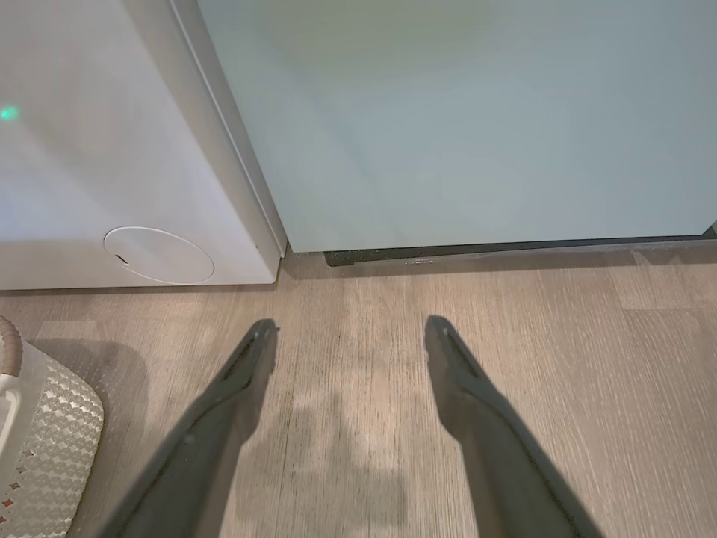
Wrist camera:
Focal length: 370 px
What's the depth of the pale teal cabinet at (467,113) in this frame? 24 centimetres
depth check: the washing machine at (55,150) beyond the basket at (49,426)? No
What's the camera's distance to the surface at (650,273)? 43 centimetres
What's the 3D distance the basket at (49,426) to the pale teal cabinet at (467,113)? 42 centimetres
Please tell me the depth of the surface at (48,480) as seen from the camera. 29 centimetres
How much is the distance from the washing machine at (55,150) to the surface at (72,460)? 28 centimetres
